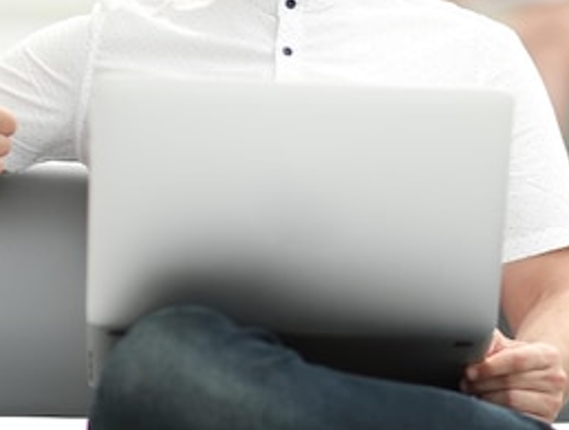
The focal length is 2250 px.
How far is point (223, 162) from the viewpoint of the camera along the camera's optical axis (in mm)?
1976

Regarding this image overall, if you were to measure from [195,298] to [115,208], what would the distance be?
0.39 ft

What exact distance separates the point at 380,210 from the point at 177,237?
183 millimetres

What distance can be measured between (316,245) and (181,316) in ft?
0.45

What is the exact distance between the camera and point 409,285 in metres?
2.00

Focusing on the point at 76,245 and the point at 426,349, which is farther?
the point at 76,245

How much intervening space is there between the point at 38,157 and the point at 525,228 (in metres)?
0.55

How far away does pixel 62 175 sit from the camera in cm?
248

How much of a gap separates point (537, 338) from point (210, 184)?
455 millimetres

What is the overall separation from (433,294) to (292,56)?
1.68 feet

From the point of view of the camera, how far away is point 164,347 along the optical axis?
2003 mm

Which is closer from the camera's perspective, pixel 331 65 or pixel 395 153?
pixel 395 153

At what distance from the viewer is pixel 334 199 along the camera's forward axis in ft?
6.52

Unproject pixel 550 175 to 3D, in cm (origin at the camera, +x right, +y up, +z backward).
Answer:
(28, 4, -235)

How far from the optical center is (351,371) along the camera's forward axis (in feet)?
6.96

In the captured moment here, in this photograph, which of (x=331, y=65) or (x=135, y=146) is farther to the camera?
(x=331, y=65)

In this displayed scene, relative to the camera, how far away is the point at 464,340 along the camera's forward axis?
6.73ft

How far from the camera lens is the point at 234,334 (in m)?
2.01

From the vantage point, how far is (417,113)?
6.47 ft

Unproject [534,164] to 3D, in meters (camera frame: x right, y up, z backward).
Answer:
(0.26, 0.05, -2.35)

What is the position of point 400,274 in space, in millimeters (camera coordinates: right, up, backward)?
(103, -53, -1999)
